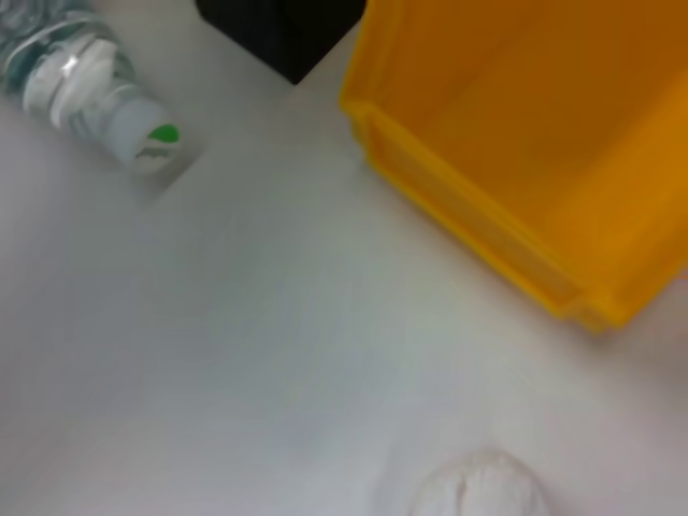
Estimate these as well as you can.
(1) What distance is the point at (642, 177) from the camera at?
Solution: 30.6 centimetres, roughly.
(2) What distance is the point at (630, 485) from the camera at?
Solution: 26.3 centimetres, roughly.
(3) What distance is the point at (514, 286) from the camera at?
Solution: 29.4 centimetres, roughly.
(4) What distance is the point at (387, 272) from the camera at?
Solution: 30.1 centimetres, roughly.
